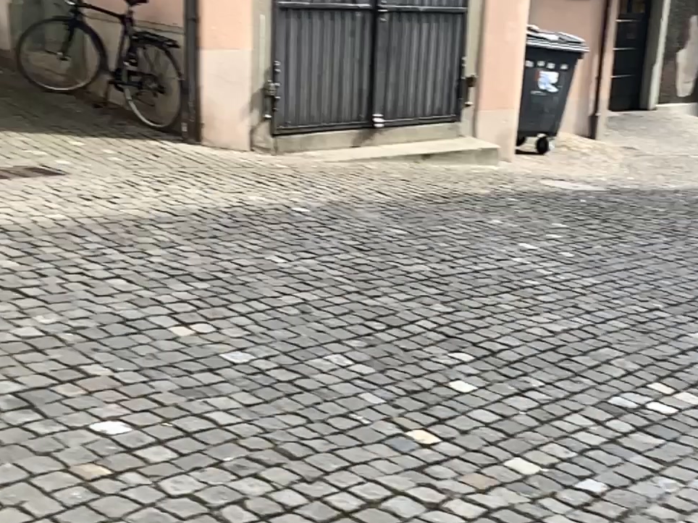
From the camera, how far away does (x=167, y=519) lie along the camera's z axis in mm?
2887

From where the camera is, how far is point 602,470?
3.53m

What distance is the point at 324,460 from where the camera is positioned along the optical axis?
133 inches

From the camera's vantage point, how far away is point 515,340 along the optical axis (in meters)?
4.85

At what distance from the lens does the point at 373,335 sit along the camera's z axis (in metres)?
4.70

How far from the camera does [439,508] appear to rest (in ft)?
10.2

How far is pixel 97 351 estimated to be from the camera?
411 centimetres
